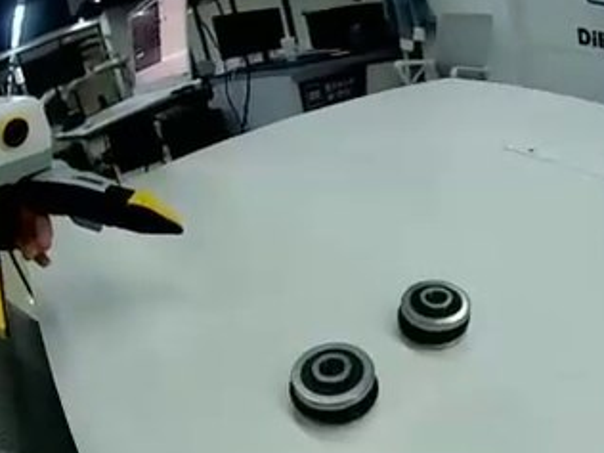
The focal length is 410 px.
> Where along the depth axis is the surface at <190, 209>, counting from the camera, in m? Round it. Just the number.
0.5
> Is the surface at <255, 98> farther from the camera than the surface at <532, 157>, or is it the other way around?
surface at <255, 98>
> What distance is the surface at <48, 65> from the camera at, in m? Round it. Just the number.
3.0
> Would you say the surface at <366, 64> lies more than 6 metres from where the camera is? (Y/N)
N
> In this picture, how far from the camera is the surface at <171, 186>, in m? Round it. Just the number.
0.6
